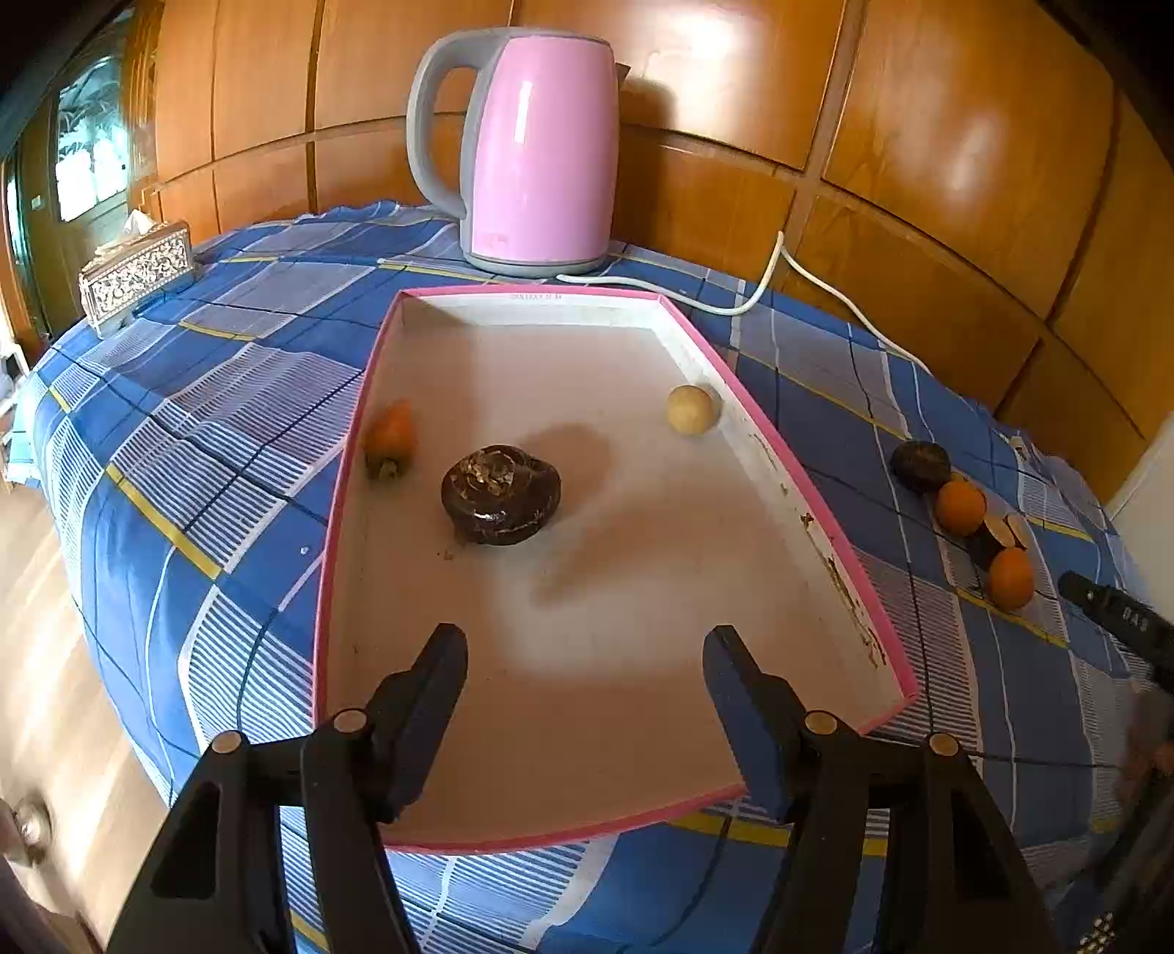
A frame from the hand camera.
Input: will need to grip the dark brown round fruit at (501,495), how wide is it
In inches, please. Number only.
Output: 1.7
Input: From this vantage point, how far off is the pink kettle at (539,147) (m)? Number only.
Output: 0.275
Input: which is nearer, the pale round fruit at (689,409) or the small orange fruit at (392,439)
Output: small orange fruit
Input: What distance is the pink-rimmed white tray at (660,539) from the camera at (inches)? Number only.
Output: 7.2
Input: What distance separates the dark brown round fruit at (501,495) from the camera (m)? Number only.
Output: 0.156
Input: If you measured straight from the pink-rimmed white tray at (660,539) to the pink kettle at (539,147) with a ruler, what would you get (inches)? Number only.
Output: 12.8
